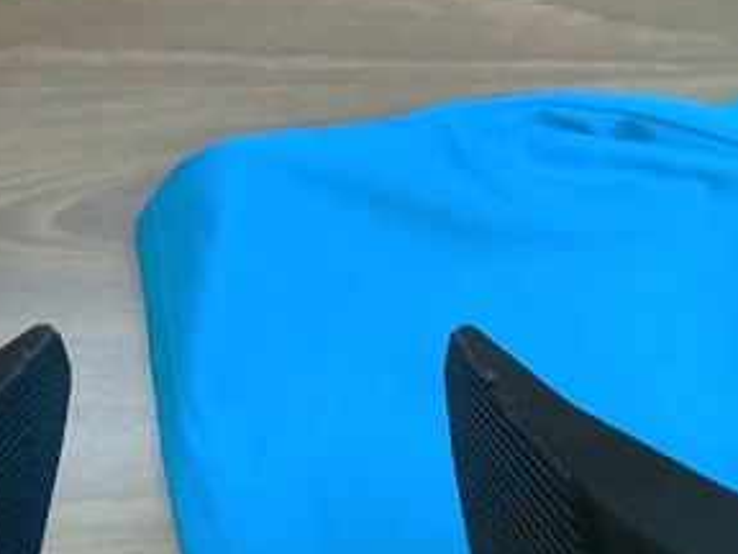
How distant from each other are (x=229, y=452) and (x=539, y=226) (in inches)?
4.79

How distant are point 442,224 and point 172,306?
89 millimetres

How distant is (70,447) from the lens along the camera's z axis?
0.31 meters

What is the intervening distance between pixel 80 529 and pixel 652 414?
0.590 ft

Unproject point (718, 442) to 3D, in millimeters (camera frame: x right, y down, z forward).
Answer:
(108, 51, 322)

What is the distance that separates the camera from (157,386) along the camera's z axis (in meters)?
0.31

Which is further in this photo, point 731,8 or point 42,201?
point 731,8

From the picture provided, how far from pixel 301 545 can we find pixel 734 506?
23.3cm

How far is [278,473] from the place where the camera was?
30.7 cm

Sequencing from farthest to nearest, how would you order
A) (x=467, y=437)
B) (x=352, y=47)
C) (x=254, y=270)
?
(x=352, y=47) → (x=254, y=270) → (x=467, y=437)

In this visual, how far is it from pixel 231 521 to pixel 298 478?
0.94 inches

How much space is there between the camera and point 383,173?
324mm

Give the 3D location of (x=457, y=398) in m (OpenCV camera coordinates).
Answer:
(0.012, 0.017, 0.143)

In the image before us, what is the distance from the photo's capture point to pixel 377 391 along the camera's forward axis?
31.4 centimetres

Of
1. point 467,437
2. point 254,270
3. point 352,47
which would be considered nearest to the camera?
point 467,437

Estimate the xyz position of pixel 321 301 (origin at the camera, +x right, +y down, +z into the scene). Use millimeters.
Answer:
(-15, 7, 314)

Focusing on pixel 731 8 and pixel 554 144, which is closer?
pixel 554 144

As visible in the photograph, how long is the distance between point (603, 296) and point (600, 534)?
256mm

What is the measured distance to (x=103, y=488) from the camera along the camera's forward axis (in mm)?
306

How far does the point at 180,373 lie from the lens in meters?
0.30

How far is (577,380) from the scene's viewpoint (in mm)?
323

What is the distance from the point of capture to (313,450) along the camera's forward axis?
30.9cm
